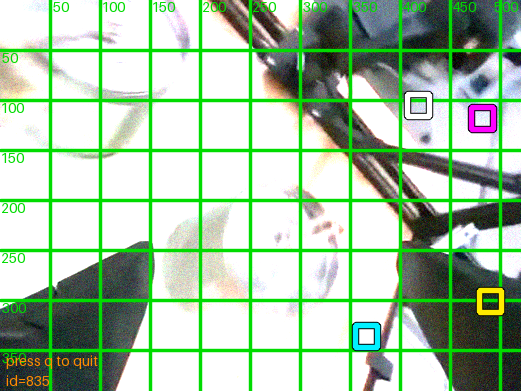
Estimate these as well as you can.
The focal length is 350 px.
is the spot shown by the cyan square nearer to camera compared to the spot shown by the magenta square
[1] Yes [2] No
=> 1
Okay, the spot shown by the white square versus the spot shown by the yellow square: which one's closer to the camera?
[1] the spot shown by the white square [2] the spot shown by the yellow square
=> 2
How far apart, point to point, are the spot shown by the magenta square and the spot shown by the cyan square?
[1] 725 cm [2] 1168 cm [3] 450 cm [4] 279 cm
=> 4
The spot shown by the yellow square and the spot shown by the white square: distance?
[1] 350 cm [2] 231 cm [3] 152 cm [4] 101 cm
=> 2
